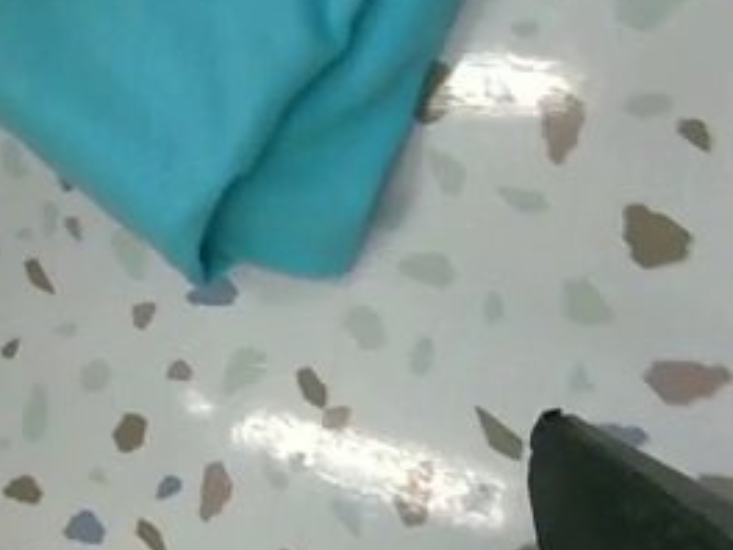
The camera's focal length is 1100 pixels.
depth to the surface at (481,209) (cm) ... 32.2
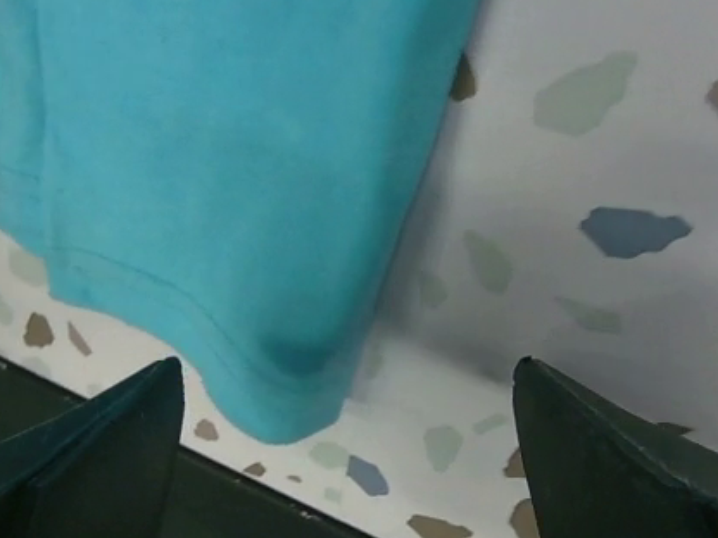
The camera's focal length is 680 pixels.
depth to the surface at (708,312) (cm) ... 13.4
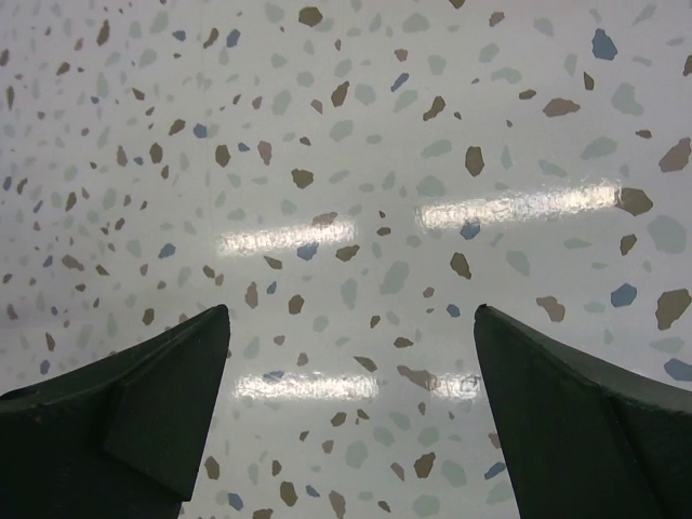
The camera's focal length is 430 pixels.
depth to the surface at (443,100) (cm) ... 29.4
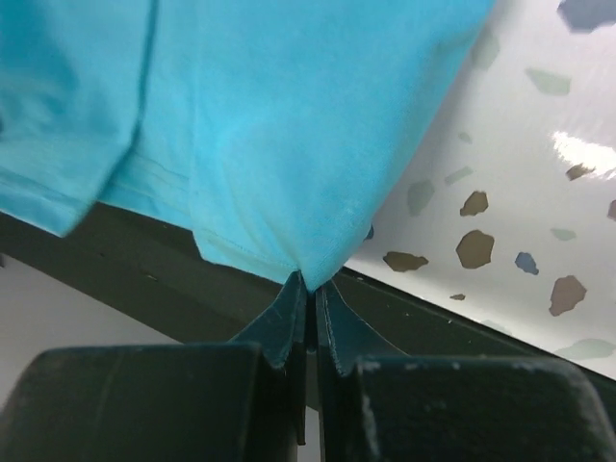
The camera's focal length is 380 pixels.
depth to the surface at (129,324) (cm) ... 27.3
